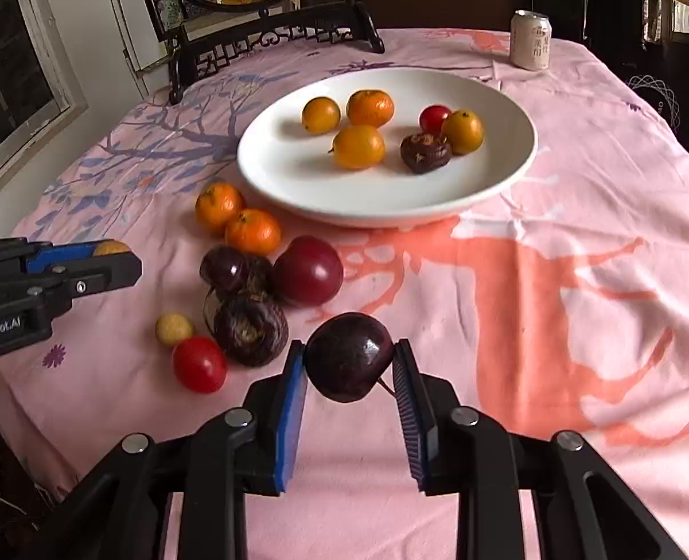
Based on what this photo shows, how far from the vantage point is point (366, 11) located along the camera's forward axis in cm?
48.7

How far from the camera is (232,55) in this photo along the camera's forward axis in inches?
21.39

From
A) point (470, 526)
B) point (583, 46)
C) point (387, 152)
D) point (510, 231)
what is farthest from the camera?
point (583, 46)

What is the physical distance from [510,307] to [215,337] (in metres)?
0.165

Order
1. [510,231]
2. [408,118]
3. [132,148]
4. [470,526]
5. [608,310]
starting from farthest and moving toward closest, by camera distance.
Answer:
[132,148], [408,118], [510,231], [608,310], [470,526]

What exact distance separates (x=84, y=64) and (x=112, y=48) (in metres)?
0.156

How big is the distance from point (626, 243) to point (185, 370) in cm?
29.2

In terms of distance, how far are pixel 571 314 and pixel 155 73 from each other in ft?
5.794

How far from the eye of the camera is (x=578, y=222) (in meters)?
0.212

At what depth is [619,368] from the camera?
14.6cm

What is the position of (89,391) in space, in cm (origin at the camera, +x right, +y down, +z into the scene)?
(-17.2, 7.7, 18.4)

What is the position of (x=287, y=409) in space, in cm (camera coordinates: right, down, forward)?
(-1.5, 3.3, 8.5)

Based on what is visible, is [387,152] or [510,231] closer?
[510,231]

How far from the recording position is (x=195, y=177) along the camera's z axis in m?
0.324

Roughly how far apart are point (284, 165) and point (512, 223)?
0.195 meters

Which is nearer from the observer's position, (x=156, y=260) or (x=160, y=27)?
(x=156, y=260)

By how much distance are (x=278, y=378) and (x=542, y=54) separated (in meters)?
0.557

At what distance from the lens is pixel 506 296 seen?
190mm

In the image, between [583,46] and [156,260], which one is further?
[583,46]

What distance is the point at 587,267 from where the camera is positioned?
189mm

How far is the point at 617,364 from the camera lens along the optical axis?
0.148m

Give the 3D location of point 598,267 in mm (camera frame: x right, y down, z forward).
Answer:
(165, -6, 187)

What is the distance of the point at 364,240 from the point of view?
0.235m
